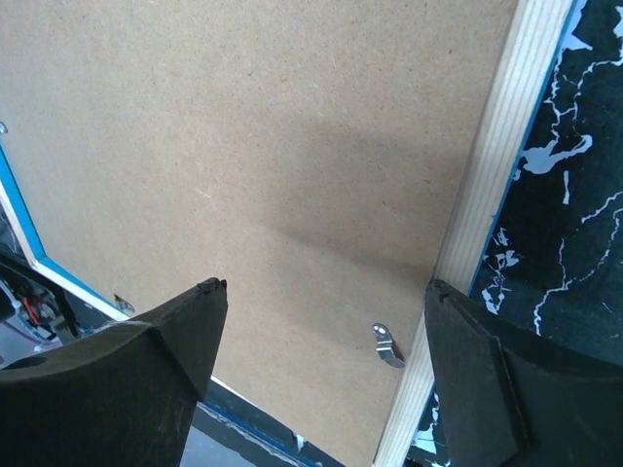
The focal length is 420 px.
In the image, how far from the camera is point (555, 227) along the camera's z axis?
0.441 feet

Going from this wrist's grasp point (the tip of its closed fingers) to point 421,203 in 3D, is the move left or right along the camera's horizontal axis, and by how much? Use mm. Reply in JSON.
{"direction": "right", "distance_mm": 32}

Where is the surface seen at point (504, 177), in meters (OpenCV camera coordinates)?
(0.055, -0.016, 0.117)

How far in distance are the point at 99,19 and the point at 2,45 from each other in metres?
0.096

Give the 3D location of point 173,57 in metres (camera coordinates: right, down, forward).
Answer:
(-0.052, -0.067, 0.165)

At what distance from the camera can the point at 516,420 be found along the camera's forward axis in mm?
69

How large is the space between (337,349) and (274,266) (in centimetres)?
4.9

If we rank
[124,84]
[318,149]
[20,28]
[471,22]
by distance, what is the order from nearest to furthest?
[471,22] → [318,149] → [124,84] → [20,28]

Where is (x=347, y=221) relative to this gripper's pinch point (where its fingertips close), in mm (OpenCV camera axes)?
(9, -24, 6)

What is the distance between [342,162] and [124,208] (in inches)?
5.93

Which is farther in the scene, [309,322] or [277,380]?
[277,380]

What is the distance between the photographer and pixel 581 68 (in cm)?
11.0

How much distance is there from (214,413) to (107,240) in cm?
18.5

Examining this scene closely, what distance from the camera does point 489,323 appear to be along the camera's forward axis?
9.6 cm

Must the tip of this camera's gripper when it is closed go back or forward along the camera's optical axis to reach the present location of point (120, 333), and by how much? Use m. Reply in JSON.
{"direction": "back", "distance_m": 0.054}

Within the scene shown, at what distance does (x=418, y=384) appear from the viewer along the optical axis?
176 mm

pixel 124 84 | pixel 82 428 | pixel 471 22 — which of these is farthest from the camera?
pixel 124 84

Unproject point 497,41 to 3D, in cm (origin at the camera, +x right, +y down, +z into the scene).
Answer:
(4.7, -4.8, 10.2)

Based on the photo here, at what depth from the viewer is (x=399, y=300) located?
0.159 m

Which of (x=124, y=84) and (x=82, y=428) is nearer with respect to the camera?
(x=82, y=428)

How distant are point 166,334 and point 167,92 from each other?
0.114 m

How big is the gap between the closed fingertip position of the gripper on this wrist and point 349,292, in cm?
2.6

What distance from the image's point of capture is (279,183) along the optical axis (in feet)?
0.541

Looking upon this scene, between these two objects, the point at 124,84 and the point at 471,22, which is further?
the point at 124,84

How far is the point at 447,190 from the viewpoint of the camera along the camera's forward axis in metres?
0.129

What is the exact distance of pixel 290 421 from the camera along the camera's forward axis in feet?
0.830

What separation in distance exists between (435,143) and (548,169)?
1.52 inches
